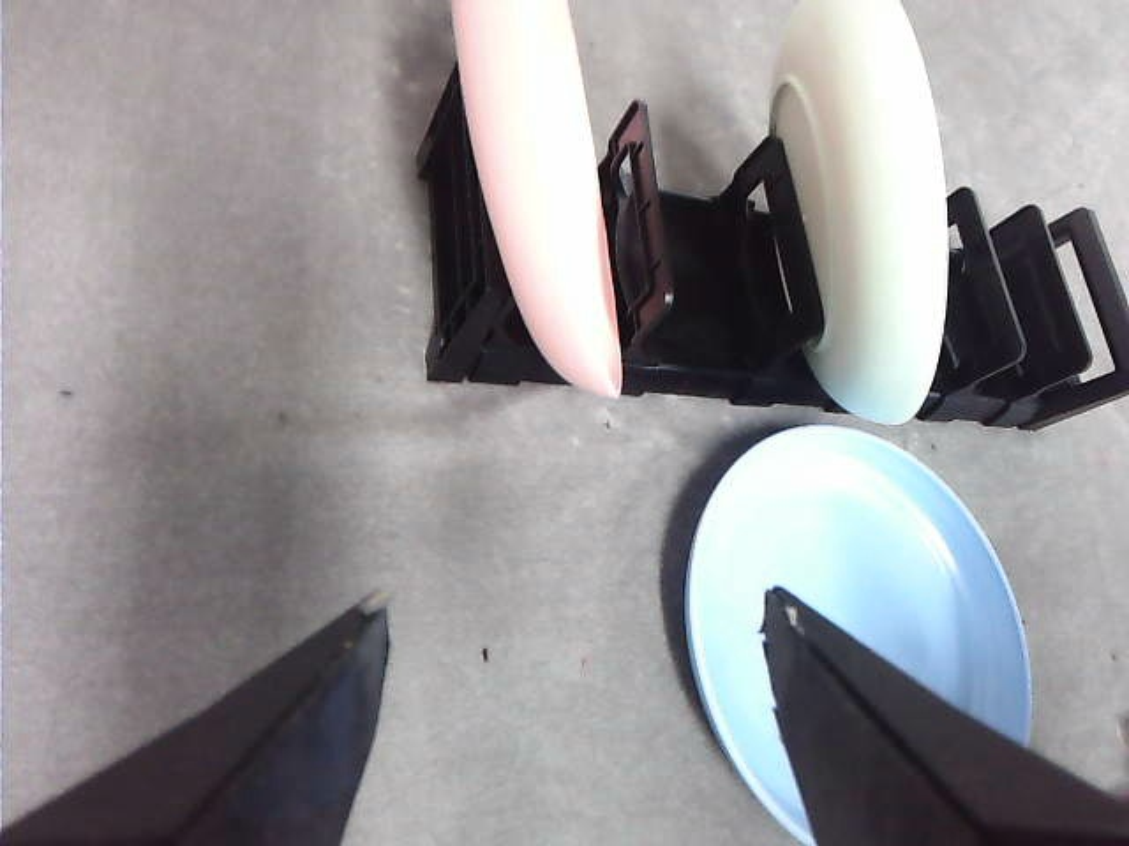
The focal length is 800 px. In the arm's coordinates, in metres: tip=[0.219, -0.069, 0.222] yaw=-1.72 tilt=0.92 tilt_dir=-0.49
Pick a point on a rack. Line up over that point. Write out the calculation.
Rack: pixel (706, 300)
Going straight down, the gripper lands at: (354, 755)
Gap right in the picture ≈ 0.149 m
Gap up in the picture ≈ 0.225 m
Picture right, in the arm's axes = (cos(yaw), sin(yaw)) = (cos(-1.72), sin(-1.72)) = (-0.149, -0.989)
Picture up, in the arm's axes = (-sin(yaw), cos(yaw)) = (0.989, -0.149)
Move = gap right · picture right + gap up · picture up = 0.149 · (-0.149, -0.989) + 0.225 · (0.989, -0.149) = (0.200, -0.181) m
New position = tip + move = (0.219, -0.069) + (0.200, -0.181) = (0.419, -0.250) m
Length of the move = √(0.200² + (-0.181)²) = 0.270 m
Lined up before moving (within 0.02 m)? 0.270 ≥ 0.02, so no
